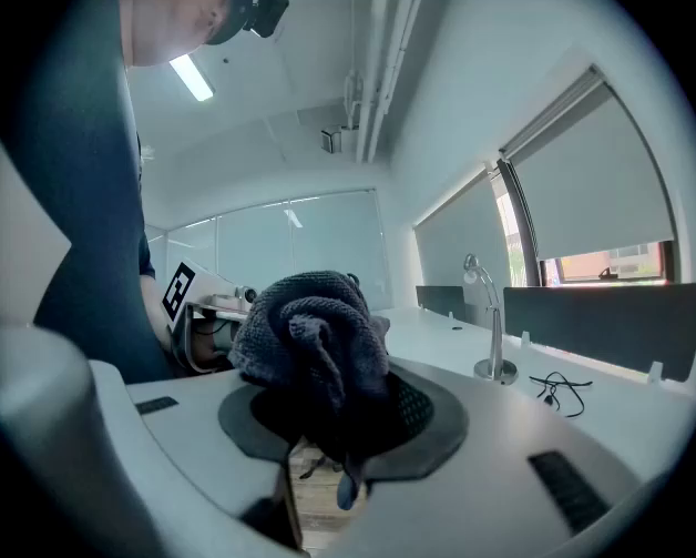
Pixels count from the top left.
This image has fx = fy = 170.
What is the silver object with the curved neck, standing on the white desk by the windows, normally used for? It looks like a desk lamp, which is normally used to light up a work area.
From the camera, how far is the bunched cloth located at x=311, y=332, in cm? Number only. 7
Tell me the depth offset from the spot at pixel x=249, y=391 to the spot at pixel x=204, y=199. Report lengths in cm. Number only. 205
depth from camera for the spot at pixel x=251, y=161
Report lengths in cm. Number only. 210
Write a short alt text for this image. Fisheye view of a gripper with a crumpled dark textile in a white office, with a person standing at the left.
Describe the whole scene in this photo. A wide, fisheye view shows a bright white office with long desks, dark divider panels and windows with their blinds mostly lowered. A dark, bunched-up cloth is held at the gripper in the centre, and a person in dark clothing stands close by on the left. A silver lamp-like object and a loose black cable are on the desk to the right.
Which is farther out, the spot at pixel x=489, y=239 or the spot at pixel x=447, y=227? spot at pixel x=447, y=227
